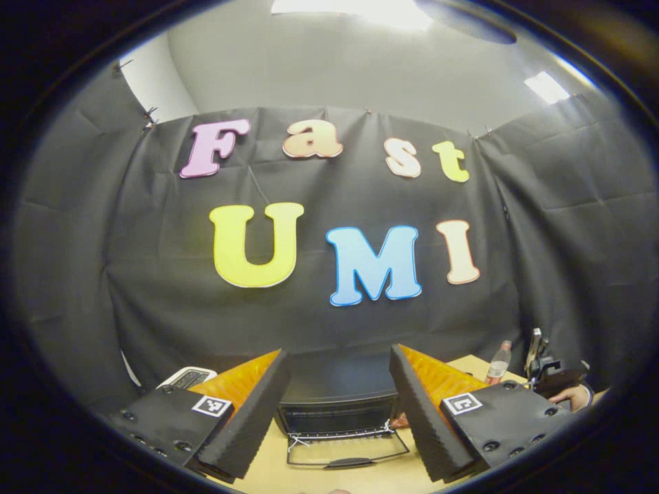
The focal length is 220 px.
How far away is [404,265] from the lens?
82.7cm

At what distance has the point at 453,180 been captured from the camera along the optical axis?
933mm

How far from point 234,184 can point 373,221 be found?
0.579 m

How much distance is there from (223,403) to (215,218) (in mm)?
808

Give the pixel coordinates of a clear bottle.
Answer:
(498,363)

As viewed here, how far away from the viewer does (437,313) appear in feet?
2.594

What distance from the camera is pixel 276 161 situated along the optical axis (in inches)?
32.40

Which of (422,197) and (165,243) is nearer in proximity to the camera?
(165,243)

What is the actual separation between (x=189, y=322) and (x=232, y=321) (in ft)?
0.592

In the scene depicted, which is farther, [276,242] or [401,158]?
[401,158]

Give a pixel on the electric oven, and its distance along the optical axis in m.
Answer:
(339, 401), 0.350 m

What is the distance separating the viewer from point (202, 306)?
0.672 meters

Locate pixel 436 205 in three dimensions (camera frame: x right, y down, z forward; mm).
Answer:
(485, -217, 894)

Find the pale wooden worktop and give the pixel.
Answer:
[336, 477]

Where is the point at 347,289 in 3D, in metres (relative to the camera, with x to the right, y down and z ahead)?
(0.066, 0.175, 0.784)

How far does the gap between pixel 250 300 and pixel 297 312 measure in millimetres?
173

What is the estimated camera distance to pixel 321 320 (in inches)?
29.26

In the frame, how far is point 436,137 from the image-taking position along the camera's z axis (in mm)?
982

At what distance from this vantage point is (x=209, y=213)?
0.744 meters
